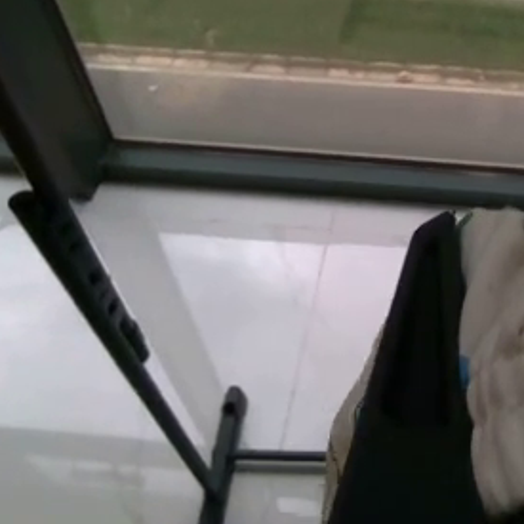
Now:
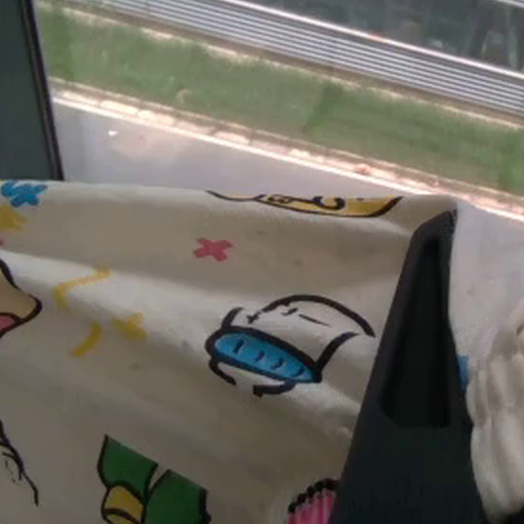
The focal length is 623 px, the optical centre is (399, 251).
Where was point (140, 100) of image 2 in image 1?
[171, 49]
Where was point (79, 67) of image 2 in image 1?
[105, 28]
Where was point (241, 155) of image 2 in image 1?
[280, 85]
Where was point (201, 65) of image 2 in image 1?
[222, 1]
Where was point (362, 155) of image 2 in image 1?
[401, 62]
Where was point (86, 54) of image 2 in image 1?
[110, 13]
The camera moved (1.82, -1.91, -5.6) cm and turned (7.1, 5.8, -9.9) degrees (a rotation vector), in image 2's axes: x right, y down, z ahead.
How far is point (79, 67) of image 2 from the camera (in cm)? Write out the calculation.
Match in image 1: (105, 28)
Lens distortion: small
With the camera's turn undone = (105, 28) rotated by (-7.1, -5.8, 9.9) degrees = (76, 50)
Parallax in y = 50 - 67 = -17 px
Pixels from centre = 50 - 251 = -201 px
Depth = (focal length * move down - pixels from centre * move ahead) / parallax = (623 * (-1.91) - (-201) * (-5.6)) / (-17) = (-1189.93 - 1125.6) / (-17) = -2315.53 / (-17) = 136.2 cm
